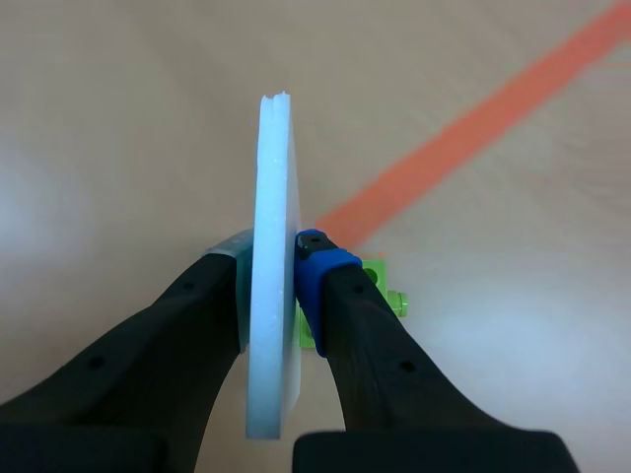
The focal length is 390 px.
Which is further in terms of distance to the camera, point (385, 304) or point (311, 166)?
point (311, 166)

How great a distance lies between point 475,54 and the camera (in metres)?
0.207

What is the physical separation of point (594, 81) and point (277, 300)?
0.220 meters

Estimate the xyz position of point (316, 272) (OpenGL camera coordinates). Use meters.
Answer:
(-0.001, -0.010, -0.098)

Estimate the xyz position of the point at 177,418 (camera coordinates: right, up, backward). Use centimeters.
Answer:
(-2.9, -3.7, -7.7)

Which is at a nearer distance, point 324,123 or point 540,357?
point 540,357

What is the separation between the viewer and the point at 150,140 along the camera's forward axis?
184 mm

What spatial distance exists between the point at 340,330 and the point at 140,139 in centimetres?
15.0

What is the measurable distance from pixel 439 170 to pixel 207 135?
11.3cm

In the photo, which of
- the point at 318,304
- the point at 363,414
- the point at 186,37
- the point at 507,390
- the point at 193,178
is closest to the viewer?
the point at 363,414

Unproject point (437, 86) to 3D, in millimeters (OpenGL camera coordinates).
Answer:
(60, 77, -200)

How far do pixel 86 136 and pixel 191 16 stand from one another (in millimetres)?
87

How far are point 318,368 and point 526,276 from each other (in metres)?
0.100

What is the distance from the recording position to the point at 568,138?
0.193 metres

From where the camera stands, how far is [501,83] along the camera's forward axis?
0.202 metres

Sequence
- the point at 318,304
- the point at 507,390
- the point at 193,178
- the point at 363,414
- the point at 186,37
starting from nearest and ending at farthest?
the point at 363,414 < the point at 318,304 < the point at 507,390 < the point at 193,178 < the point at 186,37

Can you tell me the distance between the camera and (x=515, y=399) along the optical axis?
155 millimetres

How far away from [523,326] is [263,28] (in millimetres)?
197

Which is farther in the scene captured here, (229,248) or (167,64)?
(167,64)

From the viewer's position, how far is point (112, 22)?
8.09 inches

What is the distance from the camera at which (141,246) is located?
168 millimetres

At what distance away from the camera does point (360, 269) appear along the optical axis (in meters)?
0.098

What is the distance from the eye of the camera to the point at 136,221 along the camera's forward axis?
17.1cm
